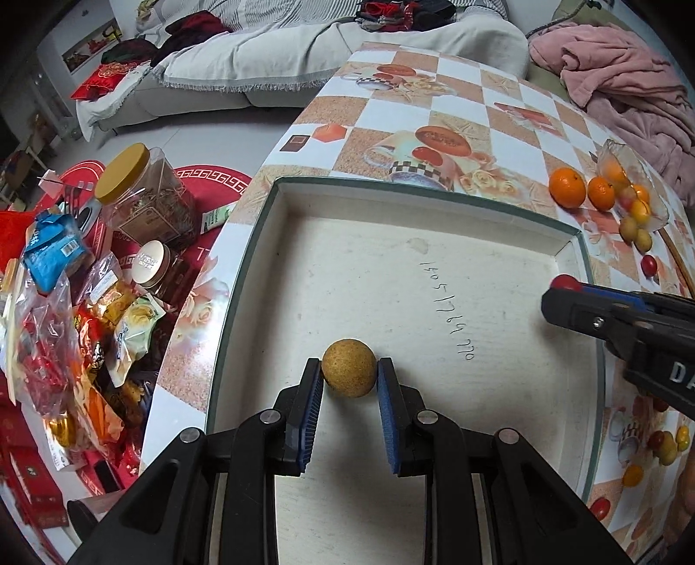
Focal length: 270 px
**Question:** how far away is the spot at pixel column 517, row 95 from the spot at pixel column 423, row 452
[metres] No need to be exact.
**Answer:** ~0.44 metres

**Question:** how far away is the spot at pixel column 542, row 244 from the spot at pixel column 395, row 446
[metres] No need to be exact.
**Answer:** ~0.17 metres

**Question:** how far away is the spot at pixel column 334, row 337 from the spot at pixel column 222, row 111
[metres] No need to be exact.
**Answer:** ~1.61 metres

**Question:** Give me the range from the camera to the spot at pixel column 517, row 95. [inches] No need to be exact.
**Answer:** ~10 inches

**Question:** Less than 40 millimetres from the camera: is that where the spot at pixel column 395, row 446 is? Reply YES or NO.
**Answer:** NO

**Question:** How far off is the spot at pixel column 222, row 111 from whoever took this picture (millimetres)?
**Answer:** ~1121 millimetres

